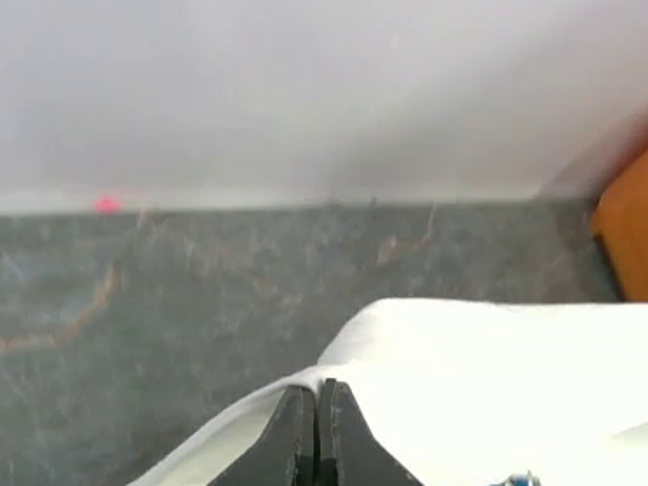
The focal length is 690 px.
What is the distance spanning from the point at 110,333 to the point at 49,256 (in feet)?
0.272

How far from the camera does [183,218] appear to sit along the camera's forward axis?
624 mm

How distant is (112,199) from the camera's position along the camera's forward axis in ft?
1.978

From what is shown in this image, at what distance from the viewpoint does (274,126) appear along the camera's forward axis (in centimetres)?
58.0

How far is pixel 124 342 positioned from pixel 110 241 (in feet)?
0.307

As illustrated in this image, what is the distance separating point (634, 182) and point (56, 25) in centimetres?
57.6

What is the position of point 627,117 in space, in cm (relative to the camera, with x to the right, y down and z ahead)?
(31.2, -12.8, 71.1)

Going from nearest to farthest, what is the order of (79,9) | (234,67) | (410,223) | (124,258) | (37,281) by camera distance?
(79,9) < (234,67) < (37,281) < (124,258) < (410,223)

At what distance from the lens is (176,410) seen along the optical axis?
53.2 centimetres

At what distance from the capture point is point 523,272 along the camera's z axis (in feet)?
2.408

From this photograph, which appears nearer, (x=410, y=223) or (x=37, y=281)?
(x=37, y=281)

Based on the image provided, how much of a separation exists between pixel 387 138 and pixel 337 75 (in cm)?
10.9

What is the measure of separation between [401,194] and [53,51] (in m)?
0.379

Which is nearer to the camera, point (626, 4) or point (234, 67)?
point (234, 67)

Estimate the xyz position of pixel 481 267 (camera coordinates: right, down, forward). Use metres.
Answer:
(0.165, 0.026, 0.716)

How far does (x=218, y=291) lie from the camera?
1.963ft

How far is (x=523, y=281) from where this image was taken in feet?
2.384

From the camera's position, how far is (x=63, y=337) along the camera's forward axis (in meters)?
0.532

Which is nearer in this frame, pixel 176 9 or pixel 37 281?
pixel 176 9

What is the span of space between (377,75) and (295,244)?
178 millimetres

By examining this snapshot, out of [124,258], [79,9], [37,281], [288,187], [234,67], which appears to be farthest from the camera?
[288,187]

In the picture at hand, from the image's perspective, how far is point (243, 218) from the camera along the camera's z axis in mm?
646

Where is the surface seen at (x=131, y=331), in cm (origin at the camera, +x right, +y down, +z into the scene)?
(-15.7, 7.3, 55.3)
